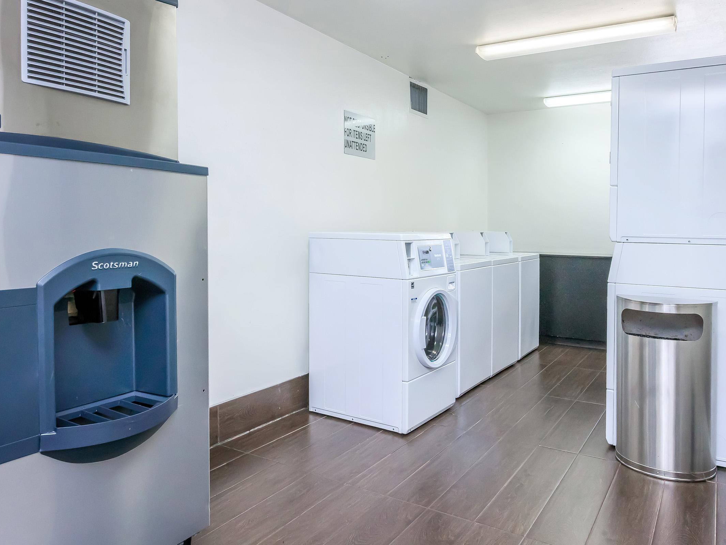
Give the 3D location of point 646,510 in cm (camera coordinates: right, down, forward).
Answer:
(114, 96, 221)

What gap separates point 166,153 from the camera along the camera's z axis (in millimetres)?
1946

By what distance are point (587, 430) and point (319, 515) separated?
1.75 metres

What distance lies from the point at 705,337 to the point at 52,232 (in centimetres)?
260

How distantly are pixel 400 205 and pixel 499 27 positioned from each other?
1537 mm

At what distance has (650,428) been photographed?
8.28 feet

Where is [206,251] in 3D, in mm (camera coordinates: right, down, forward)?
(-539, -71, 1867)

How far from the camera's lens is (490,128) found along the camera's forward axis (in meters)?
6.32

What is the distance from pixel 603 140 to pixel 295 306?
4021 mm

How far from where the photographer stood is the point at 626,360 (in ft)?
8.60

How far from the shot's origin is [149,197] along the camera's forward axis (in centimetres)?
164

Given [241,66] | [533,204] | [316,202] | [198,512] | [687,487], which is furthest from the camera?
[533,204]

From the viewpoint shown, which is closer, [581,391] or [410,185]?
[581,391]

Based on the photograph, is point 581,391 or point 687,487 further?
point 581,391

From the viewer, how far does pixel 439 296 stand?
3.30 m

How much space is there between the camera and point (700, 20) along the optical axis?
331 centimetres

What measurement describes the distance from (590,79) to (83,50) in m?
4.35

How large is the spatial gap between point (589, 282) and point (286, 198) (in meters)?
3.37

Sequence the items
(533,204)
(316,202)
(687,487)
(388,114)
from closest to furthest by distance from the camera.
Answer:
(687,487) < (316,202) < (388,114) < (533,204)

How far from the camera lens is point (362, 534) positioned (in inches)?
79.4

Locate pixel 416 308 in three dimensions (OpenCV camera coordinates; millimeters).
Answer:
(300, 203, 3052)

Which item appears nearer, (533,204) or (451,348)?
(451,348)

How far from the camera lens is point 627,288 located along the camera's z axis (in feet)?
9.23
